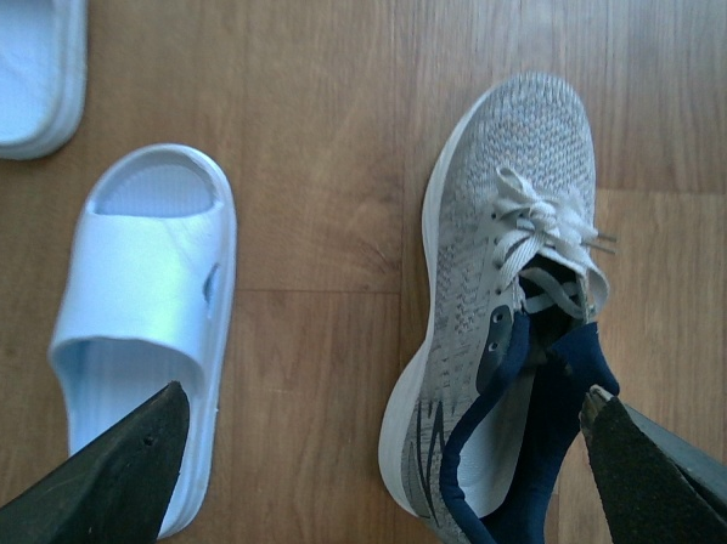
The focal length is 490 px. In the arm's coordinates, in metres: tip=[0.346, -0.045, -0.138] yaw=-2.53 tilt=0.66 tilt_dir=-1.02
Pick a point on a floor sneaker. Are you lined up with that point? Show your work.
Floor sneaker: at (471, 279)
Going straight down, the gripper lands at: (329, 374)
Offset right in the picture ≈ 0.066 m
Offset up in the picture ≈ 0.049 m
Picture right, in the arm's axes = (cos(yaw), sin(yaw)) = (cos(-2.53), sin(-2.53)) = (-0.819, -0.574)
Picture up, in the arm's axes = (-sin(yaw), cos(yaw)) = (0.574, -0.819)
Move = offset right · picture right + offset up · picture up = 0.066 · (-0.819, -0.574) + 0.049 · (0.574, -0.819) = (-0.026, -0.078) m
Goal = tip + move = (0.346, -0.045) + (-0.026, -0.078) = (0.320, -0.123) m
Distance to move = √((-0.026)² + (-0.078)²) = 0.082 m
Lined up (within 0.02 m)? 0.082 ≥ 0.02, so no
